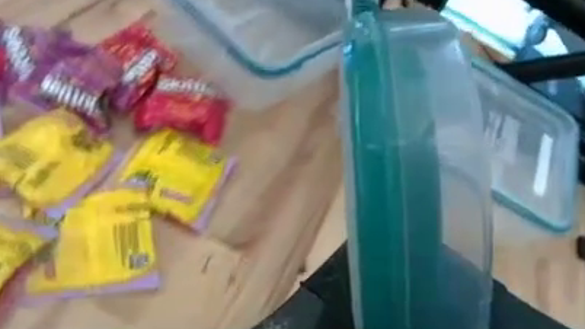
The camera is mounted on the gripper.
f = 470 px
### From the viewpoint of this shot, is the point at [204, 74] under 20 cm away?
Nope

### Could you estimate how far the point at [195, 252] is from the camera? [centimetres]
36.9

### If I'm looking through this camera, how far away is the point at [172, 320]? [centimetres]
33.6

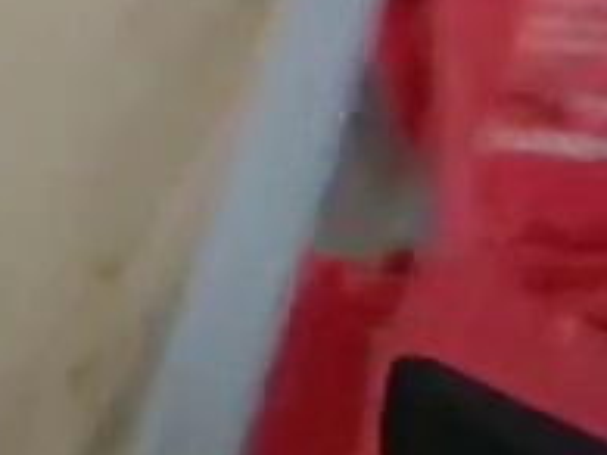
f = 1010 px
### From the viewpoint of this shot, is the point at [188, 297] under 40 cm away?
Yep

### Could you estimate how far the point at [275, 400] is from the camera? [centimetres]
15.6

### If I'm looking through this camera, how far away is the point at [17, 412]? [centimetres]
14.8

